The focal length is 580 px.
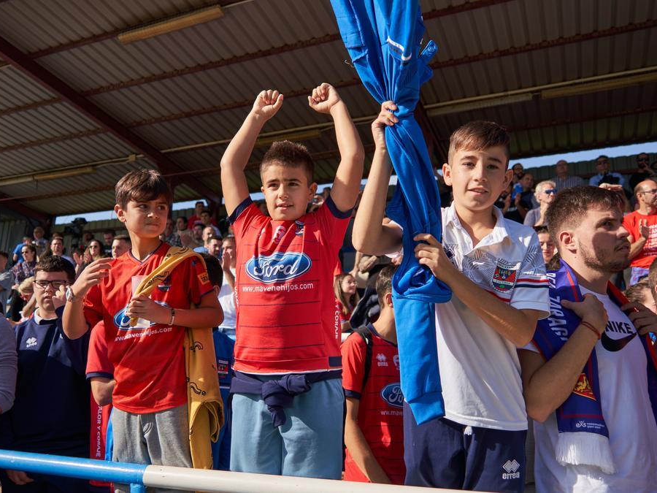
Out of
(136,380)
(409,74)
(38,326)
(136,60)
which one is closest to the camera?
(409,74)

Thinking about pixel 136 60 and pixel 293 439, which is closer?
pixel 293 439

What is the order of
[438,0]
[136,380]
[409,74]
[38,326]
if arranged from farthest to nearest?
[438,0]
[38,326]
[136,380]
[409,74]

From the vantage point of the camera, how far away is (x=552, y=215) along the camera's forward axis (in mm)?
2596

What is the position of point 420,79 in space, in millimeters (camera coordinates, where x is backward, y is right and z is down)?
(-2098, 336, -606)

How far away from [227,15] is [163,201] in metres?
7.33

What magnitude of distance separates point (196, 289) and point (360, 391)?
3.19 feet

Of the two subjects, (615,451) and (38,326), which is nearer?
(615,451)

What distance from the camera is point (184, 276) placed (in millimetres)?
2889

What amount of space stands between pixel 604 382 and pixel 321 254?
125 centimetres

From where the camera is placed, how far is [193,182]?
1549 cm

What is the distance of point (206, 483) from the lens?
1.67 metres

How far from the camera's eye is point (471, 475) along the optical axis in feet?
6.23

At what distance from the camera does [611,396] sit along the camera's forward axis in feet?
7.04

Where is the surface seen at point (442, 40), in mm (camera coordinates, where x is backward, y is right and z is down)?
(-9687, 1907, -3460)

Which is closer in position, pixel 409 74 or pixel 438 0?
pixel 409 74

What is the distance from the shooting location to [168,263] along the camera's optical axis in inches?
111

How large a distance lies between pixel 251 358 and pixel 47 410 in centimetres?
179

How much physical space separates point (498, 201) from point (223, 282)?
5540 mm

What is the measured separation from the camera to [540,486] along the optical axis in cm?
215

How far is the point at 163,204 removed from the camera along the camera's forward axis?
3.01 metres

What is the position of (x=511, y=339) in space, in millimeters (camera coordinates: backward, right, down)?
(-1958, 620, 315)

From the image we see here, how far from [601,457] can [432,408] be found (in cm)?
62
